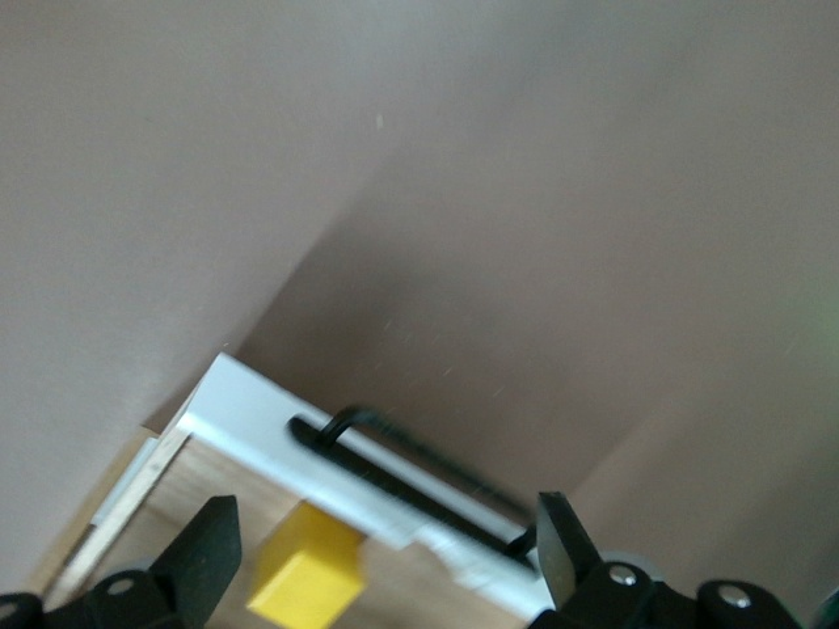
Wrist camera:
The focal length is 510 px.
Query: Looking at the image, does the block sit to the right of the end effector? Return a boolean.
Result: false
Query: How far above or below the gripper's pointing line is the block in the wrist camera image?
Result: down: 4.2 inches
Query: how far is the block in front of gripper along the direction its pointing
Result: 4.6 inches
